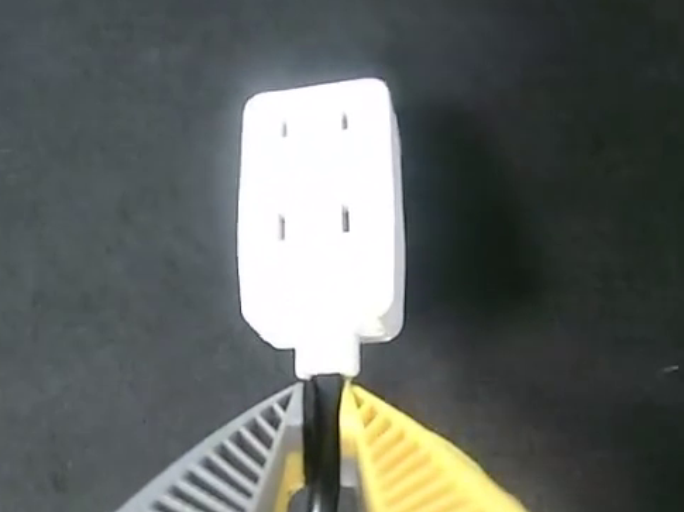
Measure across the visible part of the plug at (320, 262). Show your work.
True size ~ 5.4 cm
Endpoints: (316, 86), (324, 372)
Size in the image = sqrt((324 - 316)**2 + (372 - 86)**2) = 286 px
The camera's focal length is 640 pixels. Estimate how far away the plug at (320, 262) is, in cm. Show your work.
Depth = focal length * true size / size in the image = 640 * 5.4 / 286 = 12.1 cm
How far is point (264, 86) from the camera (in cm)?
15.7
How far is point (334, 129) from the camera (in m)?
0.12
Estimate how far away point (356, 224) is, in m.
0.12
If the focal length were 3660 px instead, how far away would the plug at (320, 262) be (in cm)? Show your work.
Depth = focal length * true size / size in the image = 3660 * 5.4 / 286 = 69.1 cm
